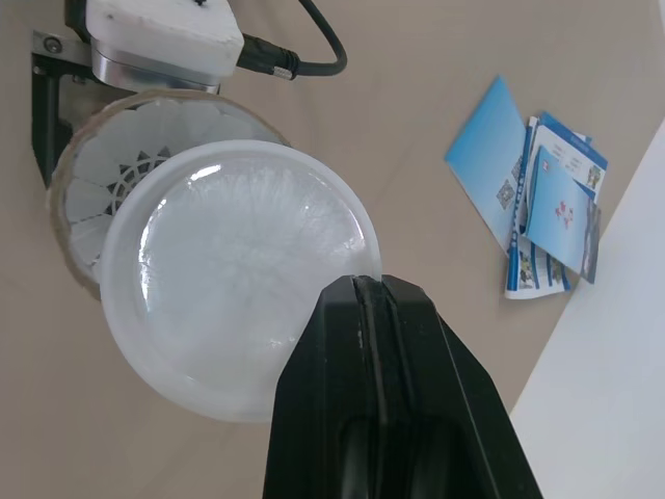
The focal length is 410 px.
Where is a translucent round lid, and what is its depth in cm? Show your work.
Position in the image: (234, 274)
Edges: (144, 379), (314, 159)
Size in pixels = √((314 - 144)² + (379 - 159)²) = 278 px
Physical size ≈ 7.0 cm
Depth = focal length · physical size / size in pixels = 410 · 7.0 / 278 = 10.3 cm
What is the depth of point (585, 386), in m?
0.491
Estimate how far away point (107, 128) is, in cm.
12.3
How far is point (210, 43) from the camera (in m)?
0.137
